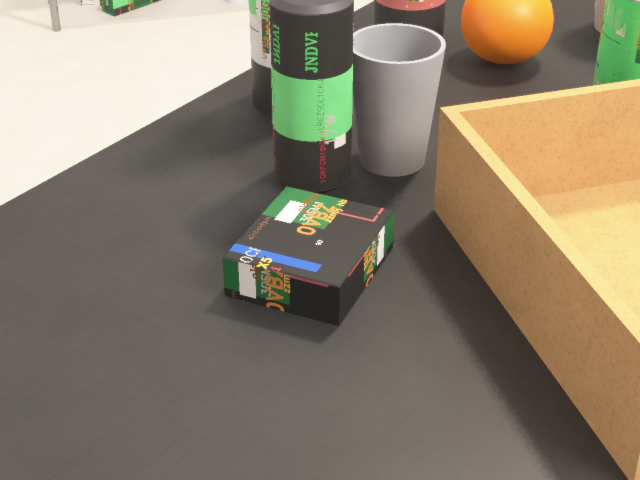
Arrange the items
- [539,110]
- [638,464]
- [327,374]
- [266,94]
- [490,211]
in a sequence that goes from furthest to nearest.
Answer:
1. [266,94]
2. [539,110]
3. [490,211]
4. [327,374]
5. [638,464]

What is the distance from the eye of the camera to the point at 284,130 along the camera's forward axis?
0.752 m

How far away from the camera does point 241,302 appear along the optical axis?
2.211 feet

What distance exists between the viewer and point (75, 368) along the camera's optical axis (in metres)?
0.624

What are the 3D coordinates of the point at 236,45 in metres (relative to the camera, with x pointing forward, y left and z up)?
(2.587, 0.188, 0.437)

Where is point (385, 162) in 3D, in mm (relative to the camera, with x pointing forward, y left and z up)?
(788, -45, 53)

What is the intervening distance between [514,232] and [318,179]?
0.561 feet

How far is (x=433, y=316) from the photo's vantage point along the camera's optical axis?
66.2cm

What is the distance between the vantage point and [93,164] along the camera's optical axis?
80.9cm

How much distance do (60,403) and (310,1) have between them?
0.286 meters

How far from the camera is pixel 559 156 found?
75.4cm

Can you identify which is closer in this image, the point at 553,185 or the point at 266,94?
the point at 553,185

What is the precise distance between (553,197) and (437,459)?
26.0 cm

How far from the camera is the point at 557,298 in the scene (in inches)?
23.56

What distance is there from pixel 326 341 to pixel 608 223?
0.708 feet

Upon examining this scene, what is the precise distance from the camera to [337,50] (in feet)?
2.360

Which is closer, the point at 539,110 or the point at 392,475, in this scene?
the point at 392,475
